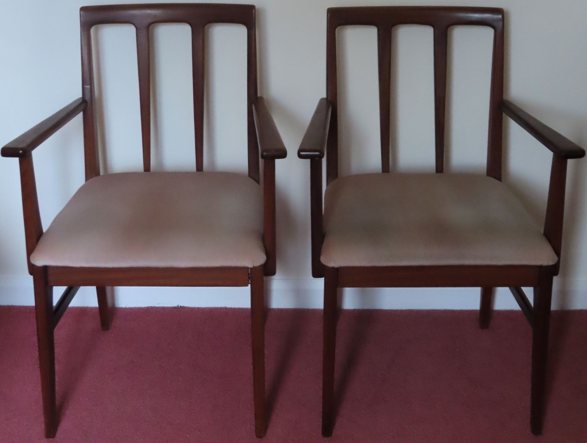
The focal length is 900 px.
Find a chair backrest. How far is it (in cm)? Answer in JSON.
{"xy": [198, 67], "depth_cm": 223.1}
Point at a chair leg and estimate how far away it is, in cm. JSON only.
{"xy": [46, 348], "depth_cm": 202.2}
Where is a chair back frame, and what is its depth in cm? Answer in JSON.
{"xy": [384, 71], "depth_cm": 222.5}
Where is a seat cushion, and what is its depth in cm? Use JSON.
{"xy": [157, 223], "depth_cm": 196.8}
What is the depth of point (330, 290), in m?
1.963
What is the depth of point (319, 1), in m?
2.253
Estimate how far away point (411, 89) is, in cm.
232.1
